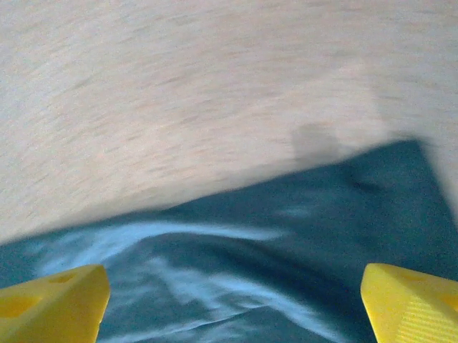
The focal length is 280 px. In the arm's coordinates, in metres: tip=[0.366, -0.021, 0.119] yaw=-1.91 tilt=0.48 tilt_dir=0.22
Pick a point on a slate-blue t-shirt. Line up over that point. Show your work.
Slate-blue t-shirt: pixel (300, 236)
Where the gripper would land: (273, 214)
Offset right in the image ≈ 0.018 m
Offset up in the image ≈ -0.014 m
Image right, in the arm's axes = (cos(yaw), sin(yaw)) = (cos(-1.91), sin(-1.91)) = (-0.333, -0.943)
Image up, in the arm's axes = (-sin(yaw), cos(yaw)) = (0.943, -0.333)
Move = offset right × image right + offset up × image up = 0.018 × (-0.333, -0.943) + (-0.014) × (0.943, -0.333) = (-0.019, -0.012) m
Target = tip + move = (0.366, -0.021) + (-0.019, -0.012) = (0.347, -0.033) m
Length of the move = √((-0.019)² + (-0.012)²) = 0.022 m
Lined up already (within 0.02 m)? 0.022 ≥ 0.02, so no
